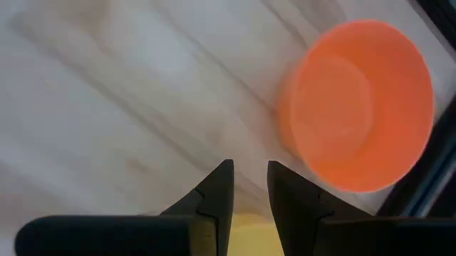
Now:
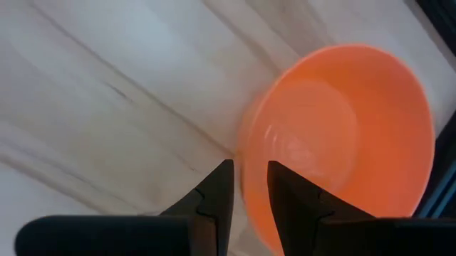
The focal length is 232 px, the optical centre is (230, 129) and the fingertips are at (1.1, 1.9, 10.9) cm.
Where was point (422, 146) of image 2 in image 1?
[424, 113]
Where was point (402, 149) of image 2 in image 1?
[407, 117]
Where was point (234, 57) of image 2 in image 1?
[275, 34]
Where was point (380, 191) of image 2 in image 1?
[390, 151]
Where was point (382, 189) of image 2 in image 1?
[391, 150]
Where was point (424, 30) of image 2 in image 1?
[426, 25]
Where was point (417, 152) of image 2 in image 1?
[419, 118]
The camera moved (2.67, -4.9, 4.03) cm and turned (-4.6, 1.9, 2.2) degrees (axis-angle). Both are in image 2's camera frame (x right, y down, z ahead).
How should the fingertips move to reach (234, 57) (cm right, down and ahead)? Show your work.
Same point in image 1: (275, 34)
Lens distortion: small
With the camera's turn undone = (275, 34) rotated by (4.6, -1.9, -2.2) degrees = (264, 10)
Disparity in y = 10 - 57 = -47 px
Pixels from centre = 10 - 129 = -119 px
Depth = (focal length * move down - pixels from centre * move ahead) / disparity = (232 * (-4.9) - (-119) * 4.03) / (-47) = (-1136.8 - (-479.57)) / (-47) = -657.23 / (-47) = 14.0 cm
Right of the camera = (x - centre x) * depth / focal length = (234 - 230) * 14.0 / 232 = 0.2 cm
Down from the camera = (y - centre y) * depth / focal length = (57 - 129) * 14.0 / 232 = -4.3 cm
From the fingertips = (right, down, depth) - fingertips = (0.2, -4.3, 14.0) - (1.1, 1.9, 10.9) = (-0.9, -6.2, 3.1) cm
Is that point where the fingertips would close? no
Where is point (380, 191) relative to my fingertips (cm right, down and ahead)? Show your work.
Same point in image 1: (390, 151)
Lens distortion: small
With the camera's turn undone = (390, 151) rotated by (4.6, -1.9, -2.2) degrees = (379, 126)
Disparity in y = 126 - 191 = -65 px
Pixels from centre = 126 - 129 = -3 px
Depth = (focal length * move down - pixels from centre * move ahead) / disparity = (232 * (-4.9) - (-3) * 4.03) / (-65) = (-1136.8 - (-12.09)) / (-65) = -1124.71 / (-65) = 17.3 cm
Right of the camera ≈ 11.3 cm
Down from the camera ≈ 4.7 cm
From the fingertips = (right, down, depth) - fingertips = (11.3, 4.7, 17.3) - (1.1, 1.9, 10.9) = (10.2, 2.8, 6.4) cm
Is that point where the fingertips would close? no
